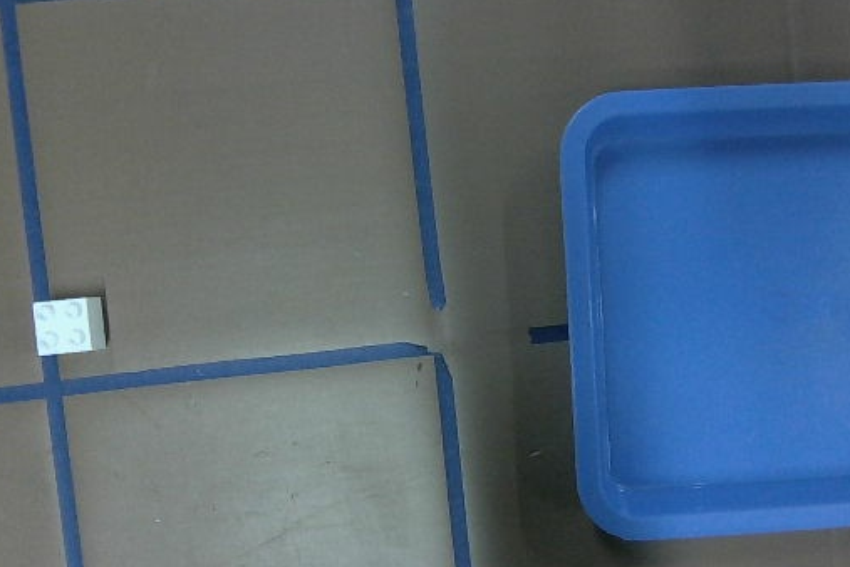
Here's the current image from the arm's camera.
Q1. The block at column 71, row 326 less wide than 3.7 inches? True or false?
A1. true

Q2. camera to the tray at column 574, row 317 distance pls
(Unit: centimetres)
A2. 45.6 centimetres

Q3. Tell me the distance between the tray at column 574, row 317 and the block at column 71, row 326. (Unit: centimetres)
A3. 30.7 centimetres

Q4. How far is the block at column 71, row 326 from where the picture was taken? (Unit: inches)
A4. 18.7 inches

